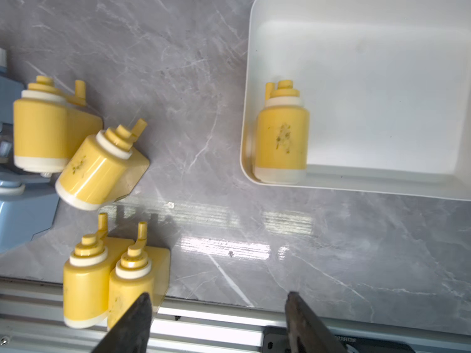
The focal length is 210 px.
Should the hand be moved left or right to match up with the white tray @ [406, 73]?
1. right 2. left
1

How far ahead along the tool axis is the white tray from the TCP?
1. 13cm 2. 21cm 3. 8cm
2

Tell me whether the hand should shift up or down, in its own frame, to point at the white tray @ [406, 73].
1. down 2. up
2

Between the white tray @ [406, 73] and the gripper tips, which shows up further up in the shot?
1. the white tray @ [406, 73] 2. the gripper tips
1

